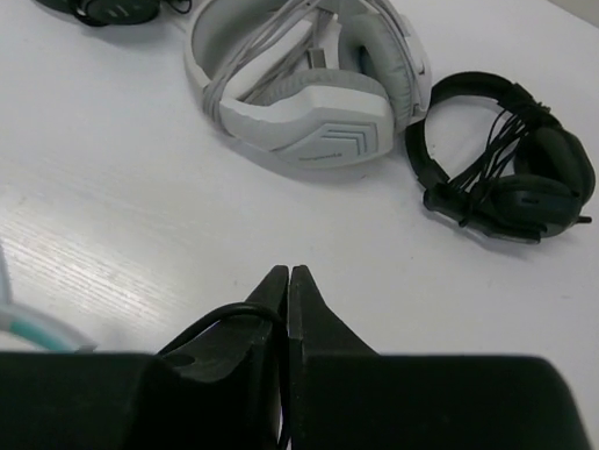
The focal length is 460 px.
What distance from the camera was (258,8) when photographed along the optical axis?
44.3 cm

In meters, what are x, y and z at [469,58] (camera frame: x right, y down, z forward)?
(0.197, -0.192, 0.519)

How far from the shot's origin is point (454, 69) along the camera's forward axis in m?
0.509

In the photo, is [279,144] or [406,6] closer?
[279,144]

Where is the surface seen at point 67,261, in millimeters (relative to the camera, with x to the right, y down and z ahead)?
(-184, 29, 363)

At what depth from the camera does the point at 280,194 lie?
419mm

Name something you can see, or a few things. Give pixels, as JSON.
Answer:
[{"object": "thin black cable", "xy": [232, 309]}]

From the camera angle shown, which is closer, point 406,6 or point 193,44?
point 193,44

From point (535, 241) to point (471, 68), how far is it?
21.9 cm

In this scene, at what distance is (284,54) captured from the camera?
45.8 cm

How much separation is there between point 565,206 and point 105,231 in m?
0.400

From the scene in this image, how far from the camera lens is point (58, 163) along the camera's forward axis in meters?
0.383

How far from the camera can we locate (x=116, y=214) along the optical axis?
38.2cm

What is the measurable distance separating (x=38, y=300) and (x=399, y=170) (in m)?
0.337

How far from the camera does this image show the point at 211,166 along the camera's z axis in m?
0.412

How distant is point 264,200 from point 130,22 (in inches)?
8.34

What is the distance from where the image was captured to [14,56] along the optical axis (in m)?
0.401

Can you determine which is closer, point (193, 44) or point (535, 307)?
point (193, 44)
